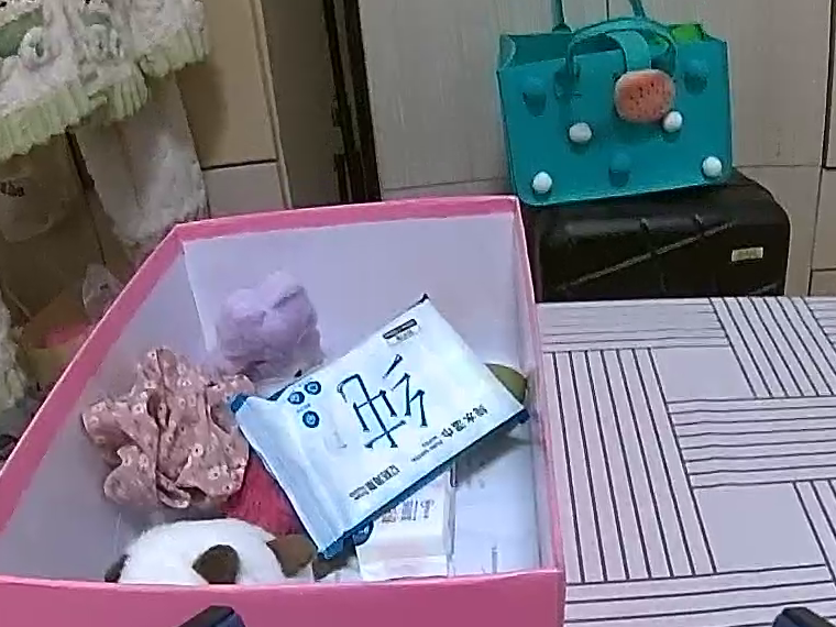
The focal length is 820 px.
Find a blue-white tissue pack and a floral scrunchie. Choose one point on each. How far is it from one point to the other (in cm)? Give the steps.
Blue-white tissue pack: at (376, 433), depth ≈ 36.8 cm
Floral scrunchie: at (167, 428), depth ≈ 33.4 cm
Offset across the image ≈ 8.7 cm
Depth offset = 36.8 − 33.4 = 3.4 cm
Straight-line distance = √(offset across the image² + depth offset²) = √(8.7² + 3.4²) = 9.3 cm
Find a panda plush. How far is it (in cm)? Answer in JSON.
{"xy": [211, 554], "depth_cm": 27.2}
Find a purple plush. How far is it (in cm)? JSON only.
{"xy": [268, 323], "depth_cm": 38.4}
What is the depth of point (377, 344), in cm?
38.3
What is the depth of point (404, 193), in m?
1.16
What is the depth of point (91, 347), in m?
0.33
